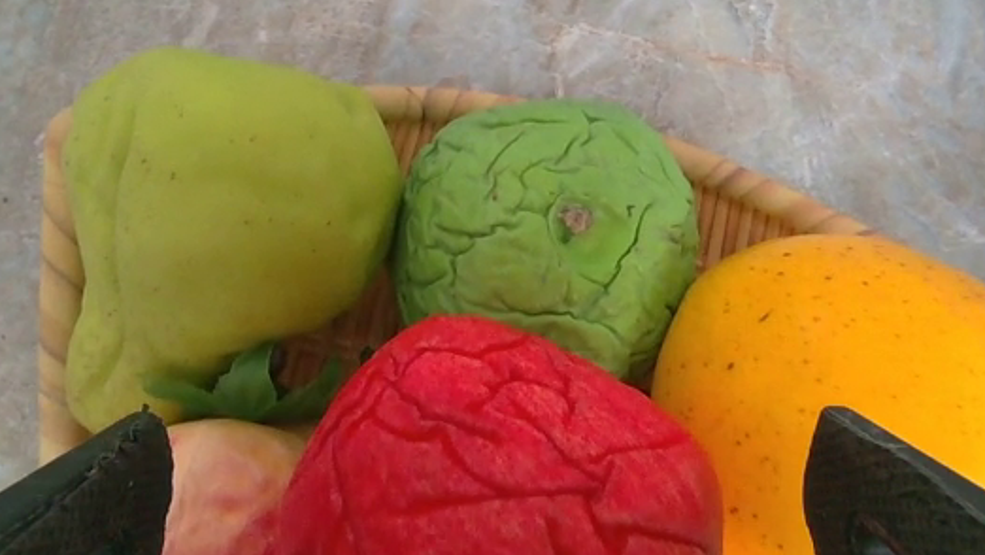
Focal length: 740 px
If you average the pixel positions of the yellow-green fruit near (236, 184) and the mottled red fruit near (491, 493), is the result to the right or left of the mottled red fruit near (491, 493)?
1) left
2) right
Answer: 1
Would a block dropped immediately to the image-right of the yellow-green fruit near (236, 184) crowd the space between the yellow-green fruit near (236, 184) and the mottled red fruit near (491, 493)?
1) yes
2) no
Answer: 1
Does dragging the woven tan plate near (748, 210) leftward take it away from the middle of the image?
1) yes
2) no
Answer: 2
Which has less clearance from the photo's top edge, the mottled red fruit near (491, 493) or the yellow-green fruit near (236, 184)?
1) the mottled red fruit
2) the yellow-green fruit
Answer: 2
